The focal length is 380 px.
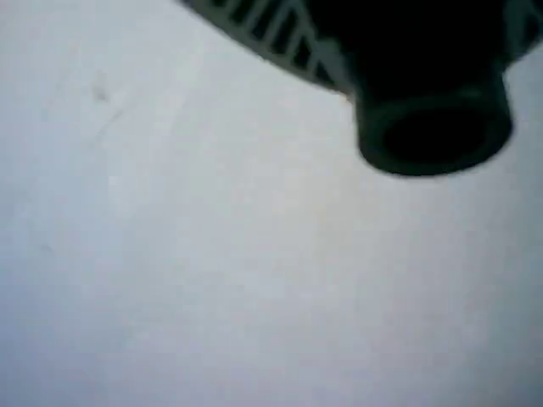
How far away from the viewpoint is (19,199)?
0.734 feet

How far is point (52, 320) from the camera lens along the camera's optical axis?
10.09 inches

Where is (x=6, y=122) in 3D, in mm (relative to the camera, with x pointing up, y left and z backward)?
(44, 148, -207)

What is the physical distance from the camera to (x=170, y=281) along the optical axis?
245mm

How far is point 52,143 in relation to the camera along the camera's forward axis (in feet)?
0.692

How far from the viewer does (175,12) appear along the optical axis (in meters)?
0.186

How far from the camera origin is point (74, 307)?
253 millimetres

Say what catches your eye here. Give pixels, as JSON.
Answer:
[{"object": "black cylindrical sleeve", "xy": [433, 127]}]

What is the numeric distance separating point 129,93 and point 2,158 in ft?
0.278

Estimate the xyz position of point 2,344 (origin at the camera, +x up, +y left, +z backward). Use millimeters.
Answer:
(-98, 194, -264)

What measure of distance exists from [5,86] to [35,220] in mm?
77

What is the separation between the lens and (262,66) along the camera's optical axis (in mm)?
194

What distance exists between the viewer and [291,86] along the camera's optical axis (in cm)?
19.8

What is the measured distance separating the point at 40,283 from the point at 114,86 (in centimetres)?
13.9
